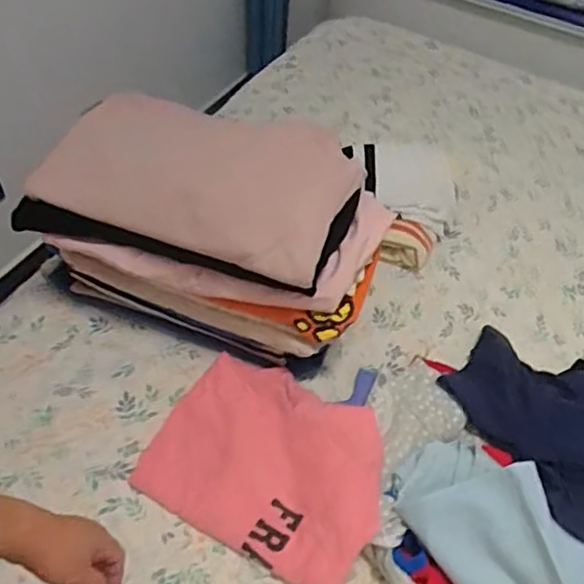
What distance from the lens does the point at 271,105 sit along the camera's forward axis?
5.442ft

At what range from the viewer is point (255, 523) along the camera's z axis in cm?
90.7

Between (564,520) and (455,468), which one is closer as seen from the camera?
(564,520)

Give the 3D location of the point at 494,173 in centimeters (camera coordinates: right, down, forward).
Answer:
(47.8, -28.1, 143.0)

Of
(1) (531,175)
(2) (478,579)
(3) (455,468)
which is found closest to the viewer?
(2) (478,579)

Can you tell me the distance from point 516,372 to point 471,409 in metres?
0.10

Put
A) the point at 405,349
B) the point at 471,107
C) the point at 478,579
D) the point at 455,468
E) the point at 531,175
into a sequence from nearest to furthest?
the point at 478,579
the point at 455,468
the point at 405,349
the point at 531,175
the point at 471,107

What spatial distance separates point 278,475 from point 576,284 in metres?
0.73

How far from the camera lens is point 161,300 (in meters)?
1.06

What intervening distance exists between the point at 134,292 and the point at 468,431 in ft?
1.98

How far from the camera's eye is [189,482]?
37.64 inches

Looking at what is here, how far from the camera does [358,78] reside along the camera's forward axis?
1.66m

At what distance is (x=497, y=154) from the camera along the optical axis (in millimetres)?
1483

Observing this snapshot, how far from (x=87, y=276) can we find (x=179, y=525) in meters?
0.45

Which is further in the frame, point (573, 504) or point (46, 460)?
point (46, 460)

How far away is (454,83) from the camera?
165.0 cm

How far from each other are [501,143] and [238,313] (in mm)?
895

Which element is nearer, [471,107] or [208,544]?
[208,544]

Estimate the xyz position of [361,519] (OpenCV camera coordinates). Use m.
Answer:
(0.098, 0.318, 0.880)

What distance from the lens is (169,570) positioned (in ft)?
2.91

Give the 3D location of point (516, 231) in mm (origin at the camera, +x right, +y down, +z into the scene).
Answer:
(487, -132, 1318)

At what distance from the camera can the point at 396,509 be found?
2.956 feet

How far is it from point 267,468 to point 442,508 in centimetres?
25.9
